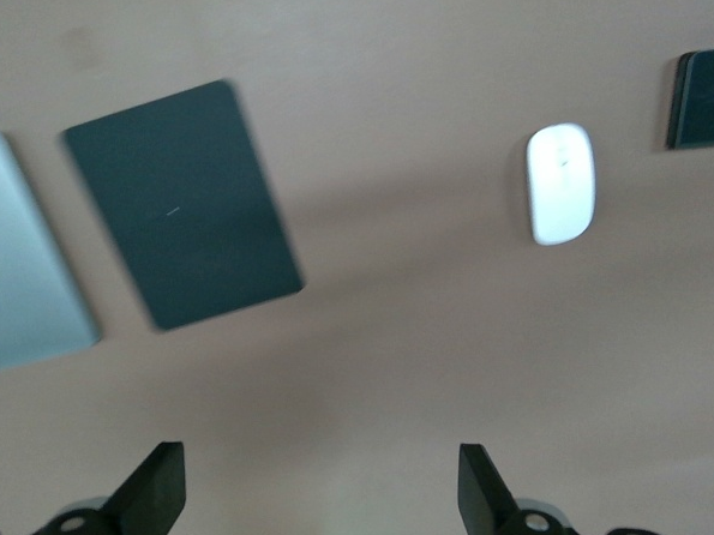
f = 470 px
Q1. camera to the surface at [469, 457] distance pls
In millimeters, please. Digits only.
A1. 136

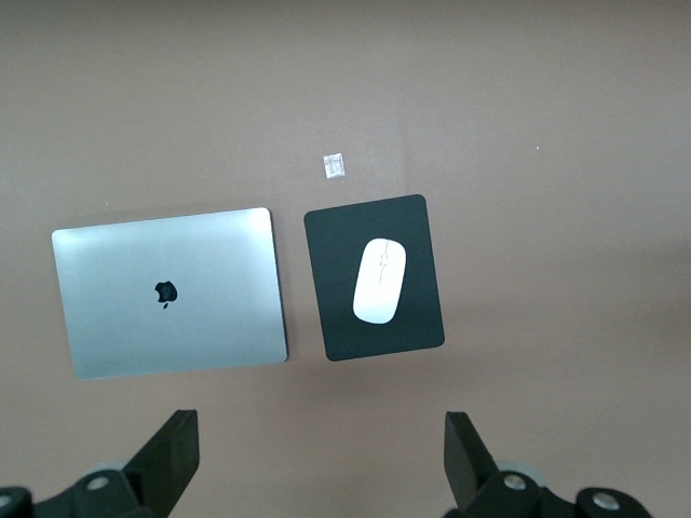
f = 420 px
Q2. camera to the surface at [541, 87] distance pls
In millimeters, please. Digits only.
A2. 535

